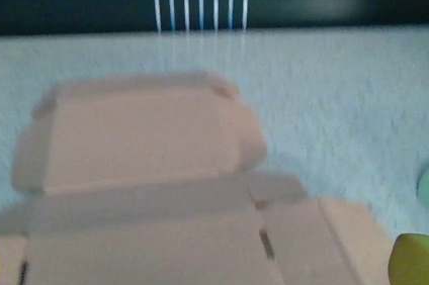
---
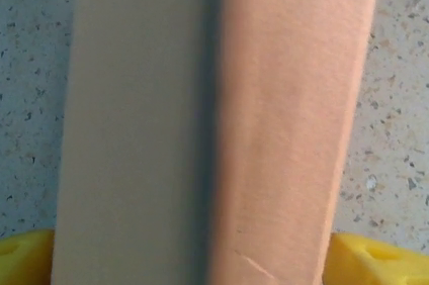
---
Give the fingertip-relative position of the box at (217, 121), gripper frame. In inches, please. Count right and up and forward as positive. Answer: [0.1, 1.7, -0.5]
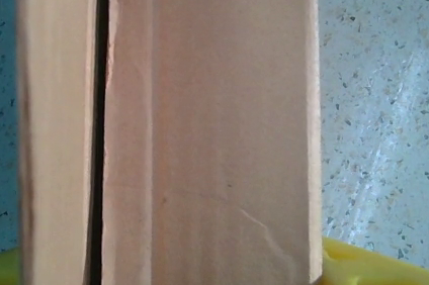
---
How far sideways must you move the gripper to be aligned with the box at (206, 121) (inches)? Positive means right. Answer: 0.1
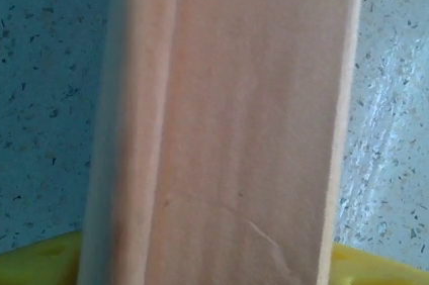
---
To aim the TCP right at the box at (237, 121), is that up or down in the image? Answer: up
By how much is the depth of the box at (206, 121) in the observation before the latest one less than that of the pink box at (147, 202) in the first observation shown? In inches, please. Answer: 8.0
